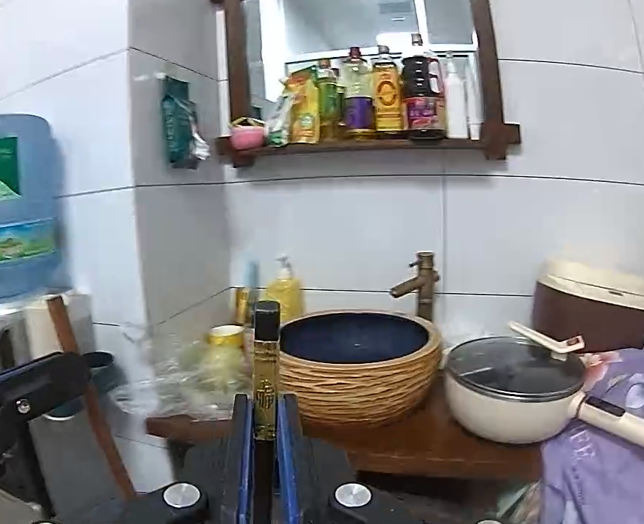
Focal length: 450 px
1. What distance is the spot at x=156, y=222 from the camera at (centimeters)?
92.2
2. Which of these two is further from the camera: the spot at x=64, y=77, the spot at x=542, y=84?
spot at x=542, y=84
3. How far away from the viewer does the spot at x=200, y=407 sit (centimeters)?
88.4
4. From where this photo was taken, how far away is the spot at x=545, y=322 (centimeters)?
88.8
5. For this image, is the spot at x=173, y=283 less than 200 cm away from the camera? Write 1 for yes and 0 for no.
1
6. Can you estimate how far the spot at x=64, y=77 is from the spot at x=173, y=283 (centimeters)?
55.1
